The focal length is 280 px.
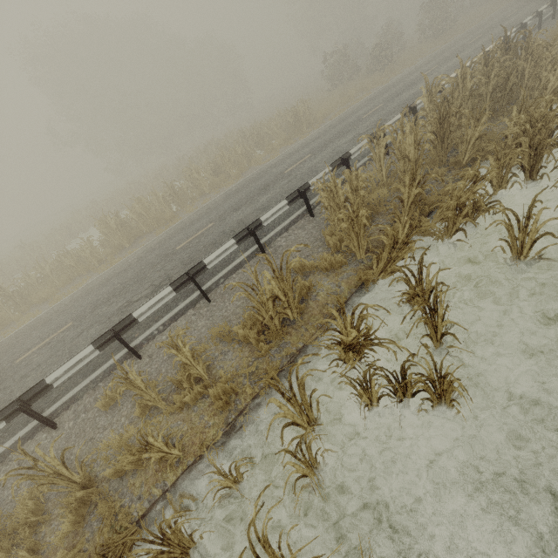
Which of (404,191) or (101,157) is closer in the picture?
(404,191)

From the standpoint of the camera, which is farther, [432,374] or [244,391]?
[244,391]

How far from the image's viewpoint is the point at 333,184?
6.41m

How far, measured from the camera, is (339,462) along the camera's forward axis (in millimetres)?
4008

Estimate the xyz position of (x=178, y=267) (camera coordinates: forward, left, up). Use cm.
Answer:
(912, 329, 38)

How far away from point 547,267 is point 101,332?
1033 cm

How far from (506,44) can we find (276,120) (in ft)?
50.3

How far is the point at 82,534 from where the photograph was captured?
391cm

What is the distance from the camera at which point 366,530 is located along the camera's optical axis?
3352 millimetres

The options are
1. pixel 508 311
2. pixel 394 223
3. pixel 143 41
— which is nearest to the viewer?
pixel 508 311

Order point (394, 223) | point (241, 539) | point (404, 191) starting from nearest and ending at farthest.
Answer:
point (241, 539) < point (404, 191) < point (394, 223)

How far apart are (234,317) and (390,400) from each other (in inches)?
137

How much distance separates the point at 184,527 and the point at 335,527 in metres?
1.93

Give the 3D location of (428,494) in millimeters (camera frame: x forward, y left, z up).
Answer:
(3373, -1808, -2609)

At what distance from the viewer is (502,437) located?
351cm

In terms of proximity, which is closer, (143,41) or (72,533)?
(72,533)

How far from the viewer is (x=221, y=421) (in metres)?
4.54

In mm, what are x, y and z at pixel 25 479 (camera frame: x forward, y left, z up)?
(3734, 3390, -2678)

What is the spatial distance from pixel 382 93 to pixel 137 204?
1612 centimetres

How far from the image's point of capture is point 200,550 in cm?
352

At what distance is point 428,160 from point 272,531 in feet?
28.8

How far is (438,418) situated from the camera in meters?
3.83

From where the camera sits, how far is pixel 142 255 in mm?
11773
